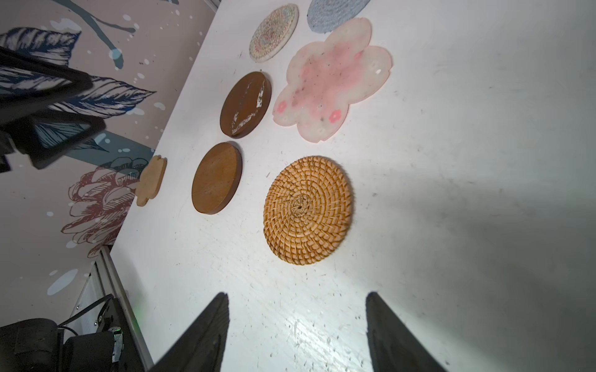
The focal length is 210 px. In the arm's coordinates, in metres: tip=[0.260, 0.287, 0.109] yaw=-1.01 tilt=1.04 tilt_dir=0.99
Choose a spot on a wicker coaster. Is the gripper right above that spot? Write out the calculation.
Wicker coaster: pixel (307, 213)
Where the gripper would land: (365, 294)
Error right in the picture ≈ -0.048 m
Error up in the picture ≈ 0.069 m
Picture right, in the arm's axes = (cos(yaw), sin(yaw)) = (cos(-1.01), sin(-1.01)) = (0.532, -0.847)
Picture up, in the arm's axes = (-sin(yaw), cos(yaw)) = (0.847, 0.532)
Move = error right × picture right + error up × picture up = -0.048 × (0.532, -0.847) + 0.069 × (0.847, 0.532) = (0.033, 0.077) m
Target = tip + move = (0.260, 0.287) + (0.033, 0.077) = (0.293, 0.364) m
Distance to move = √(0.033² + 0.077²) = 0.084 m
Lined up (within 0.02 m)? 0.084 ≥ 0.02, so no
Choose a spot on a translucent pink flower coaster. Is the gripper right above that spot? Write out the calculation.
Translucent pink flower coaster: pixel (338, 70)
Where the gripper would land: (365, 294)
Error right in the picture ≈ 0.004 m
Error up in the picture ≈ 0.225 m
Picture right, in the arm's axes = (cos(yaw), sin(yaw)) = (cos(-1.01), sin(-1.01)) = (0.532, -0.847)
Picture up, in the arm's axes = (-sin(yaw), cos(yaw)) = (0.847, 0.532)
Move = error right × picture right + error up × picture up = 0.004 × (0.532, -0.847) + 0.225 × (0.847, 0.532) = (0.193, 0.116) m
Target = tip + move = (0.260, 0.287) + (0.193, 0.116) = (0.453, 0.403) m
Distance to move = √(0.193² + 0.116²) = 0.225 m
Lined up (within 0.02 m)? 0.225 ≥ 0.02, so no
